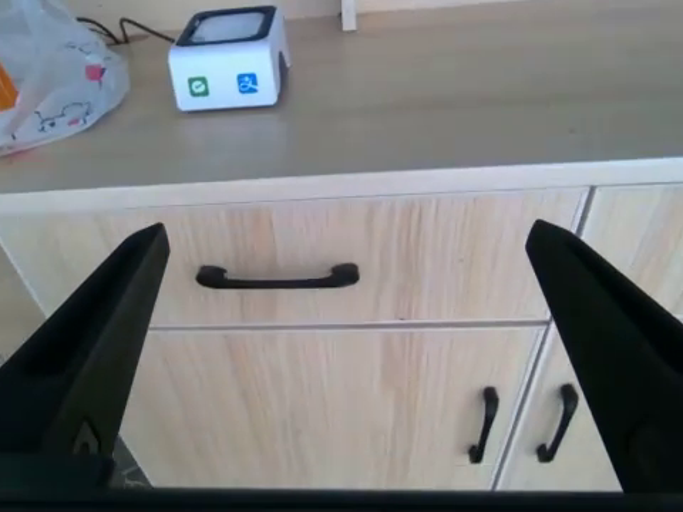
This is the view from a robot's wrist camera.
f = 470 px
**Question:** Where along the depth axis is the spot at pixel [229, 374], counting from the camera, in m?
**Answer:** I'd say 0.373m.

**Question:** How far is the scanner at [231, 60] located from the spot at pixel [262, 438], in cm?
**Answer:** The distance is about 33.1cm.

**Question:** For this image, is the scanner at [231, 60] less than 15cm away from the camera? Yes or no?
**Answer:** No.

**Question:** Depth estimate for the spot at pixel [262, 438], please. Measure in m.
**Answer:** The spot at pixel [262, 438] sits about 0.436m away.

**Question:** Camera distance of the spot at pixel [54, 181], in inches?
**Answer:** Approximately 10.4in.

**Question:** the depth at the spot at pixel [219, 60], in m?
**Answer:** Looks like 0.329m.

